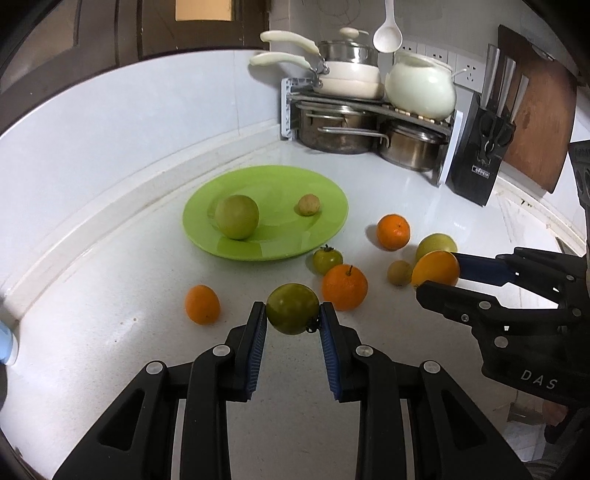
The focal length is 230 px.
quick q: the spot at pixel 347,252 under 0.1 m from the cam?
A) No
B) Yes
A
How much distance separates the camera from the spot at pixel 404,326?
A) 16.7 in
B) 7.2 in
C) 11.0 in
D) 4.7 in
B
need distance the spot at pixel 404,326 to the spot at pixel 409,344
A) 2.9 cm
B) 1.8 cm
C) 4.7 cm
B
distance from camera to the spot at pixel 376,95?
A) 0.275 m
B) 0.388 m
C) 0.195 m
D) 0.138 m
B
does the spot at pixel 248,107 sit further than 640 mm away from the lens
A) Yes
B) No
B
